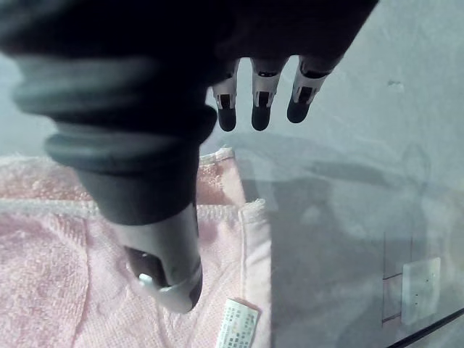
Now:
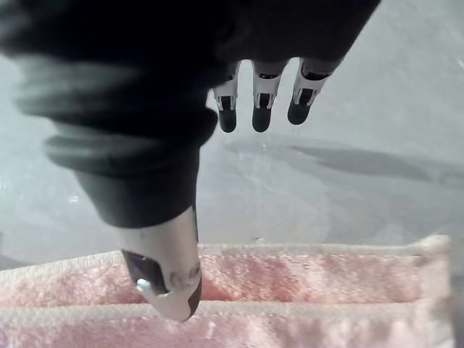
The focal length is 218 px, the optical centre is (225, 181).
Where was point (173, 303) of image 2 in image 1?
on the gripper
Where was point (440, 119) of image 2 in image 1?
hidden
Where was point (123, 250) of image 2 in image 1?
on the gripper
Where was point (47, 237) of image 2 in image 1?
out of view
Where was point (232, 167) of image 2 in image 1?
hidden
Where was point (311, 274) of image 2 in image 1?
hidden
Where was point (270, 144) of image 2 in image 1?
hidden
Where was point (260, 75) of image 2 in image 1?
on the gripper
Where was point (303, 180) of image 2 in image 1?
hidden
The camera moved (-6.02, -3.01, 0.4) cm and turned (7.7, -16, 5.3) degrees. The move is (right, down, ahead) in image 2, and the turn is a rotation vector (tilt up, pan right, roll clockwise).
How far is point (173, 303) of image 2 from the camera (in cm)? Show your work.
Match in image 1: it moves with the camera, so can't triangulate
Depth ≈ 8.5 cm
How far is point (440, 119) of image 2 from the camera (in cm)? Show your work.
Match in image 1: hidden, so can't triangulate
Depth ≈ 22.4 cm
